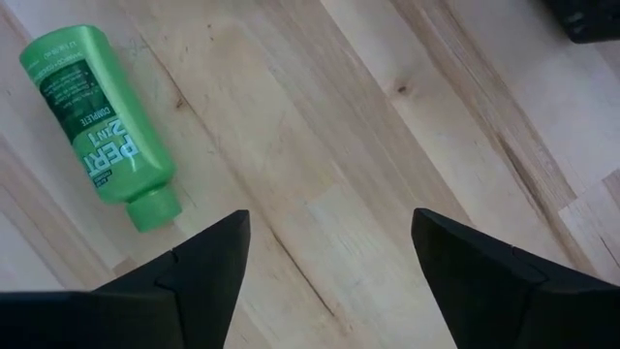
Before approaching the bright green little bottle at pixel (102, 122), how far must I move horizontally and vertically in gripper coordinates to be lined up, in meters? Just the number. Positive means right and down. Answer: [-0.103, -0.028]
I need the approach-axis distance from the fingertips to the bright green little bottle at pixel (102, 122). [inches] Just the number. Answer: 1.7
